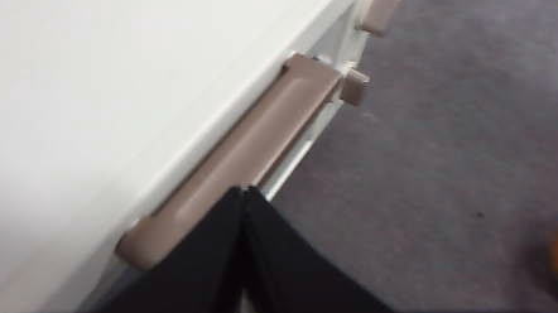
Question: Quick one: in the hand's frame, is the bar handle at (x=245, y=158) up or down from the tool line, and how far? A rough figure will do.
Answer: Down 4cm

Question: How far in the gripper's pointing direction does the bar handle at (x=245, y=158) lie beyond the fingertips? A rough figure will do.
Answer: 11cm

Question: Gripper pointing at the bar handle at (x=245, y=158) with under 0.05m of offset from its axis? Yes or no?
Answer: Yes

